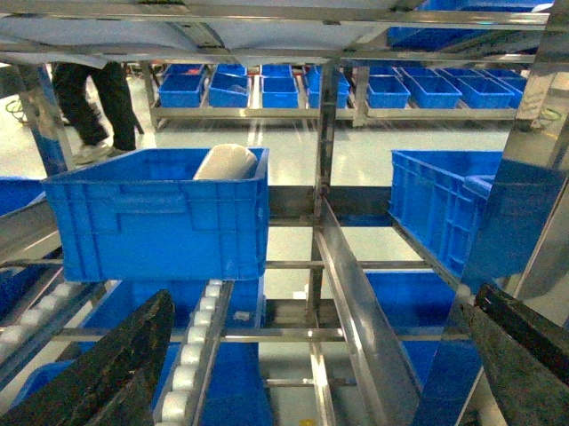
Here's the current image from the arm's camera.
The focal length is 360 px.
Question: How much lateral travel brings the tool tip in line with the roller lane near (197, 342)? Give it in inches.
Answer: I'd say 5.0 in left.

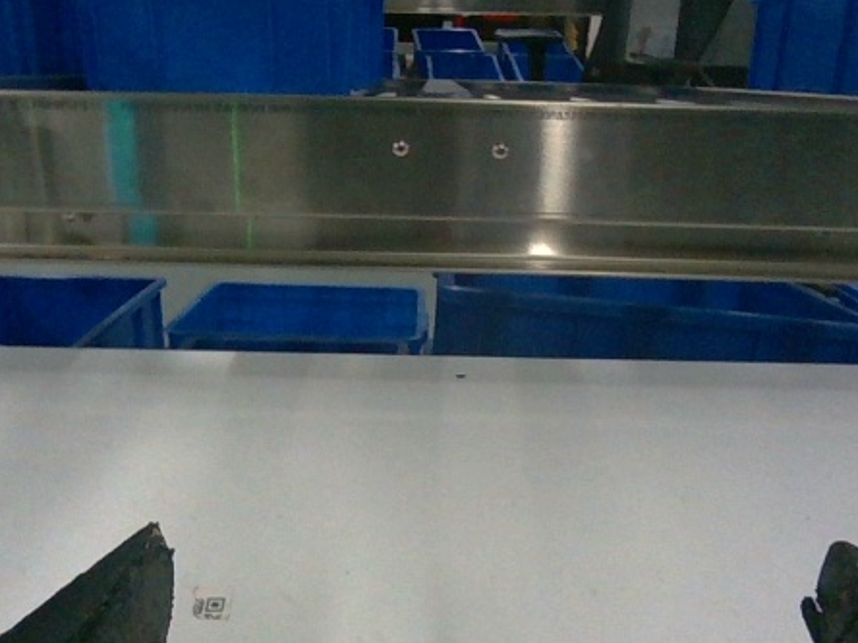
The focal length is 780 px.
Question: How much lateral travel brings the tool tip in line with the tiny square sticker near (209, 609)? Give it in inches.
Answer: I'd say 4.3 in left.

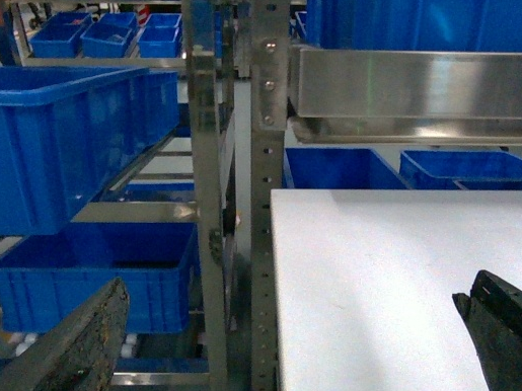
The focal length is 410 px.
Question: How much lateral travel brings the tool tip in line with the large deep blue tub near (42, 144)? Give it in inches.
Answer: I'd say 10.1 in left.

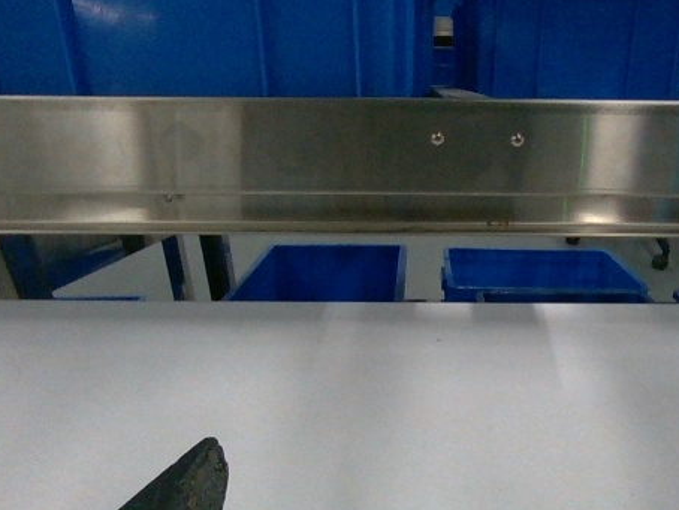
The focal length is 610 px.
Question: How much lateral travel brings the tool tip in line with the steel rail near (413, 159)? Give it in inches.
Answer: I'd say 0.7 in left.

